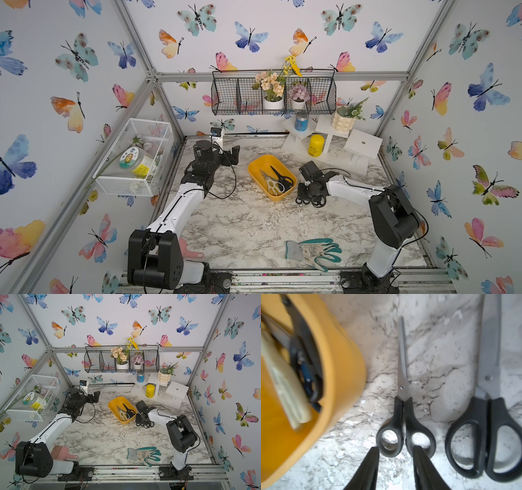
[request] The blue handle seen at (308, 375): lateral and vertical shift needed to align the TCP in millimetres?
[reply] left by 91 millimeters / up by 50 millimeters
[request] Estimate the gripper-frame move that brings the fingertips to the storage box seen at (340, 379). (Unit: millimetres)
[reply] left by 32 millimeters / up by 64 millimeters / back by 0 millimeters
[request] fingertips to the blue handle seen at (308, 375), forward component along the gripper's axis only in millimetres?
[reply] 48 millimeters
